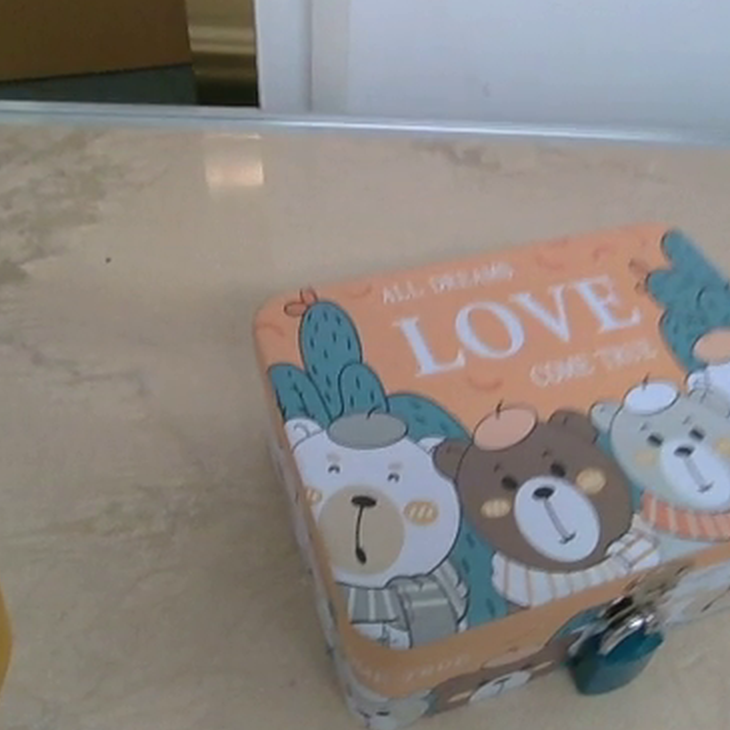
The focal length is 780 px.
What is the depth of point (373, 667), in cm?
20.3
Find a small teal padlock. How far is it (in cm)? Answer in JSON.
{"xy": [619, 653], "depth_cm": 23.8}
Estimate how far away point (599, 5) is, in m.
0.518
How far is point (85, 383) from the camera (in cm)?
33.5
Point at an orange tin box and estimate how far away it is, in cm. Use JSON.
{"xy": [545, 411], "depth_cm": 24.3}
